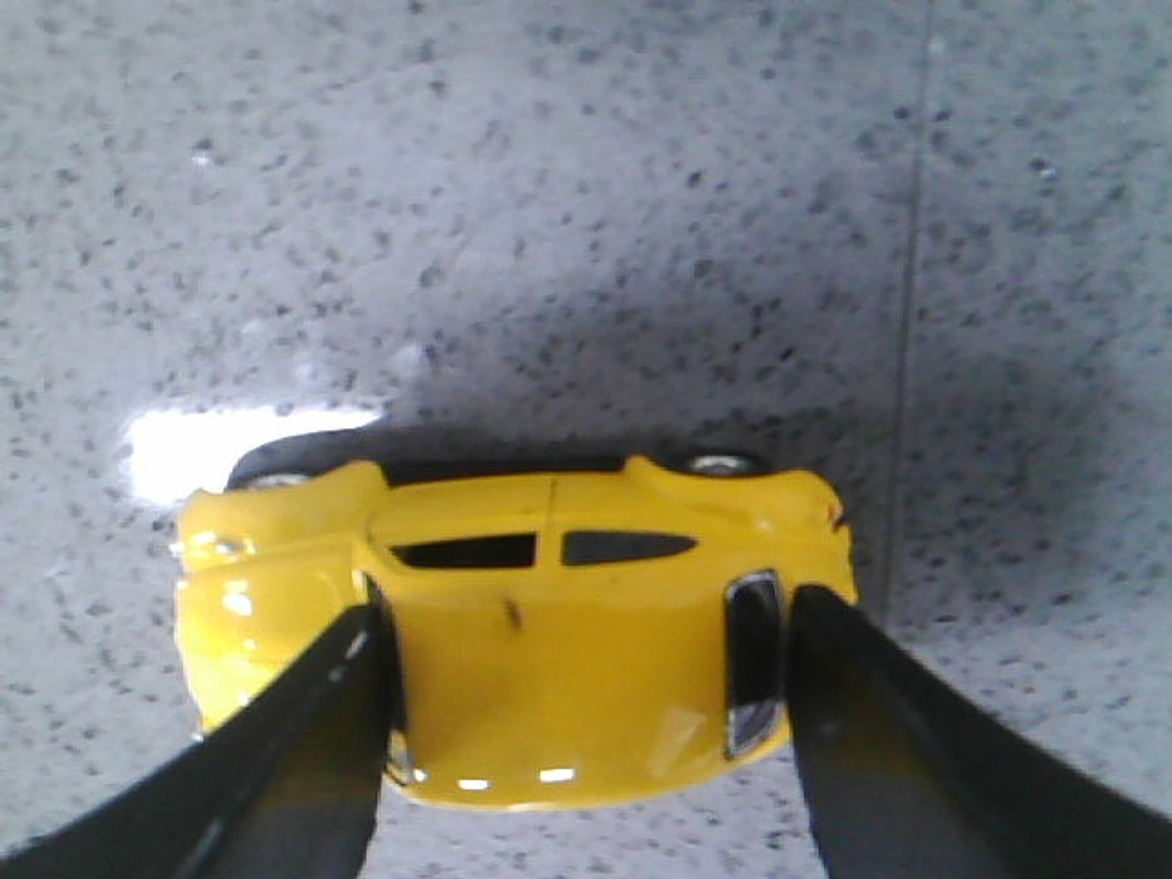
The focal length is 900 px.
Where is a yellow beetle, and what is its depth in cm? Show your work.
Pixel: (588, 618)
Opposite edges: (512, 473), (519, 808)
Size in pixels = √((519 − 512)² + (808 − 473)²) = 335 px
Actual size ≈ 4.3 cm
Distance = focal length × actual size / size in pixels = 900 × 4.3 / 335 = 11.6 cm
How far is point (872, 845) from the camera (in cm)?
8.7
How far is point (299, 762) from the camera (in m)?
0.081
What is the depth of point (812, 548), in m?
0.120
